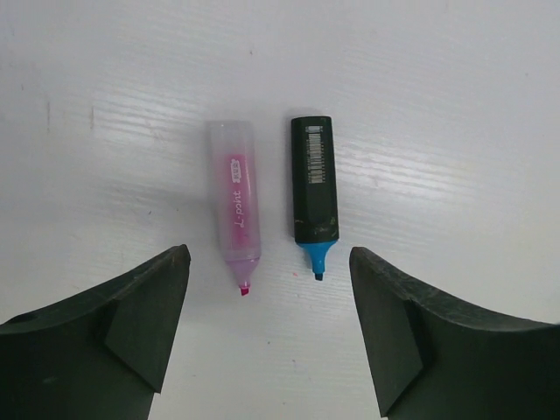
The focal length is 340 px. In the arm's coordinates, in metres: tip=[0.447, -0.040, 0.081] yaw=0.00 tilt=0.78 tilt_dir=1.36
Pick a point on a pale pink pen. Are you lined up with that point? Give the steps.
Pale pink pen: pixel (232, 139)
Going straight down, the gripper lands at: (255, 232)
Error right in the image ≈ -0.011 m
Error up in the image ≈ 0.052 m
Image right, in the arm's axes = (cos(yaw), sin(yaw)) = (cos(0.00), sin(0.00)) = (1.000, 0.000)
Image up, in the arm's axes = (-sin(yaw), cos(yaw)) = (0.000, 1.000)
Move = error right · image right + error up · image up = -0.011 · (1.000, 0.000) + 0.052 · (0.000, 1.000) = (-0.011, 0.052) m
Target = tip + move = (0.447, -0.040) + (-0.011, 0.052) = (0.436, 0.012) m
Distance to move = √((-0.011)² + 0.052²) = 0.053 m
Lined up (within 0.02 m)? 0.053 ≥ 0.02, so no
